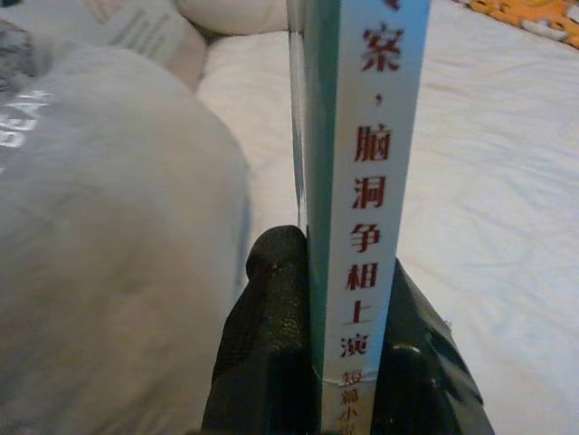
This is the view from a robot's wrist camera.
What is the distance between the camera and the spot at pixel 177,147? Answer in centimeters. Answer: 33.7
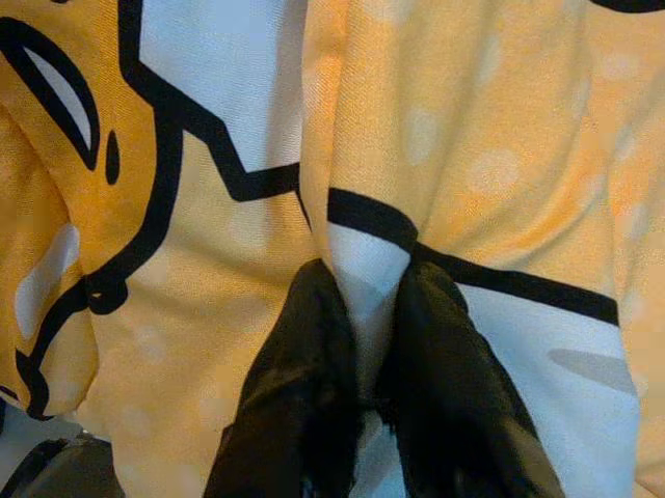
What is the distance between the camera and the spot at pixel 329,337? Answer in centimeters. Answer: 6.6
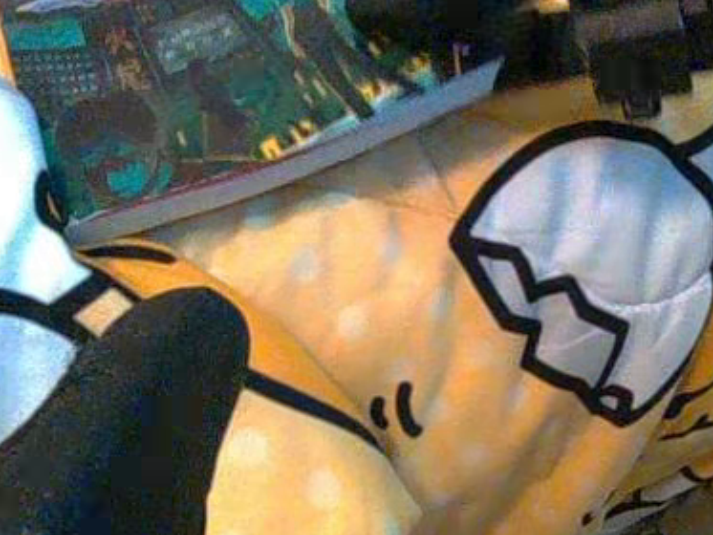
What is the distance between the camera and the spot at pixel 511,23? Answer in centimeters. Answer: 23.4
